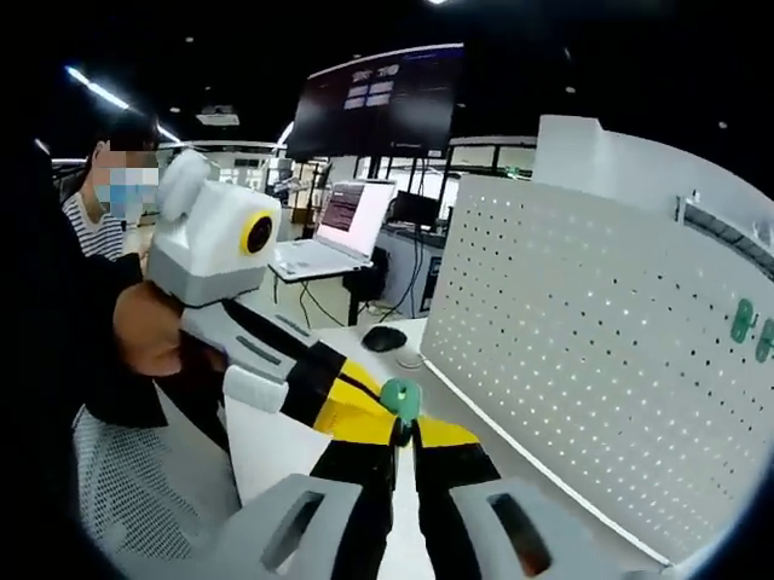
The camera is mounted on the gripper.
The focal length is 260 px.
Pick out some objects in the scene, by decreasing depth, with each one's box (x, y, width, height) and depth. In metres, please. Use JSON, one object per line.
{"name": "black computer monitor", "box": [388, 191, 51, 35], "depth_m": 2.798}
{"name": "silver laptop", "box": [271, 180, 124, 102], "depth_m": 0.754}
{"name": "black computer mouse", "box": [362, 326, 46, 27], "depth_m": 0.536}
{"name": "large black display screen", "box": [288, 45, 175, 115], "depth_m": 0.502}

